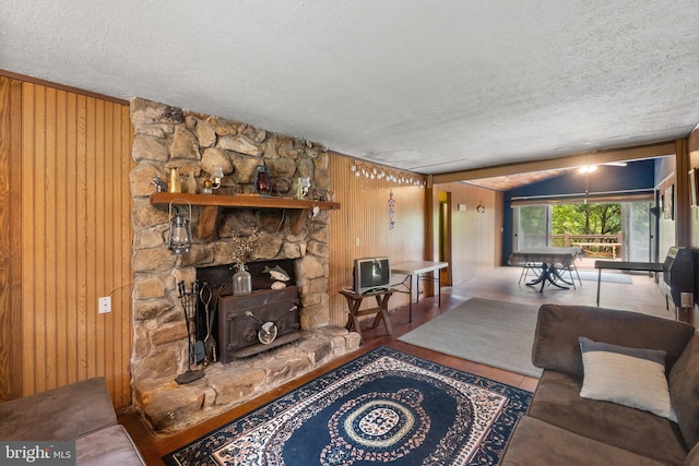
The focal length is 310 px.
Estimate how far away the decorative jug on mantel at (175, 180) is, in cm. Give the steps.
Edges: (174, 167), (174, 193)
Real size ≈ 20.2 cm
Size in pixels = 193 - 167 = 26 px
Depth = focal length · real size / size in pixels = 310 · 20.2 / 26 = 240.8 cm
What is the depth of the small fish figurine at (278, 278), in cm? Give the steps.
Edges: (263, 272), (286, 272)
Real size ≈ 23.7 cm
Size in pixels = 286 - 263 = 23 px
Depth = focal length · real size / size in pixels = 310 · 23.7 / 23 = 319.4 cm
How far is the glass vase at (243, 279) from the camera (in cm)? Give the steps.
Edges: (242, 263), (242, 295)
Real size ≈ 28.9 cm
Size in pixels = 295 - 263 = 32 px
Depth = focal length · real size / size in pixels = 310 · 28.9 / 32 = 280.0 cm
